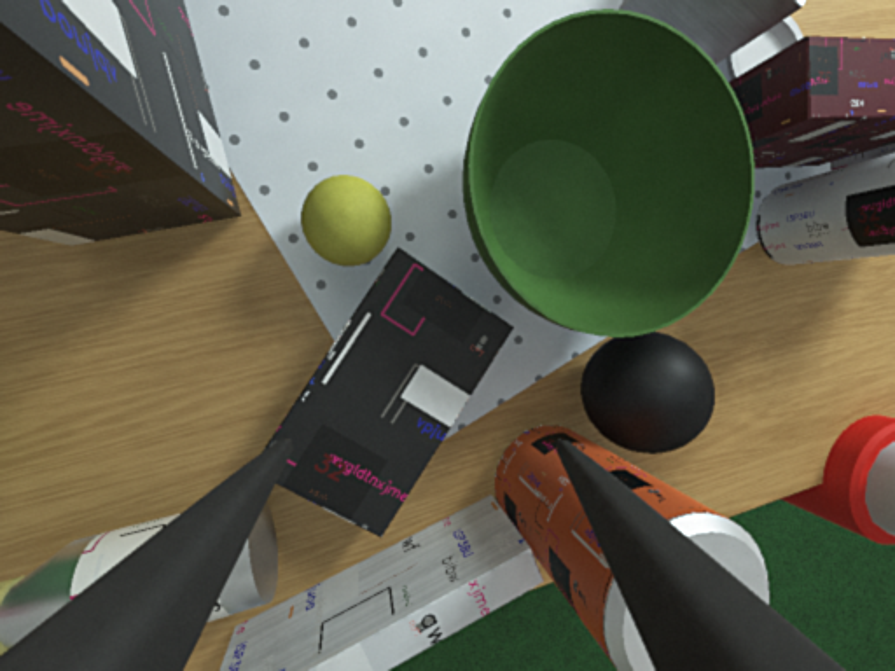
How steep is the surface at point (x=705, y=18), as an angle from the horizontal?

Approx. 90°

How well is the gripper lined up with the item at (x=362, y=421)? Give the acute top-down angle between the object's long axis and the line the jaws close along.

Approx. 58°

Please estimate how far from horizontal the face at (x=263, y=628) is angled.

Approx. 90°

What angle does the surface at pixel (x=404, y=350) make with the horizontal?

Approx. 0°

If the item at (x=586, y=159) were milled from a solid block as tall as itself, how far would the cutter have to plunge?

Approx. 6 cm

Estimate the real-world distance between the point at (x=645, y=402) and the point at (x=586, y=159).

Approx. 14 cm

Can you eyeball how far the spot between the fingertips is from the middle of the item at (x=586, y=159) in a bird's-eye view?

Approx. 14 cm

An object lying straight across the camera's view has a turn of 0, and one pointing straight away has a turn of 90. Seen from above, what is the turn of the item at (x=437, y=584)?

Approx. 22°

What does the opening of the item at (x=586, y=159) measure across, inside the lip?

Approx. 14 cm

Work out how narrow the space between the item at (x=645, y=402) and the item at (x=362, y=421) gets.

Approx. 5 cm

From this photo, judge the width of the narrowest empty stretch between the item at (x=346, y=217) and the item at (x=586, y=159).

Approx. 4 cm

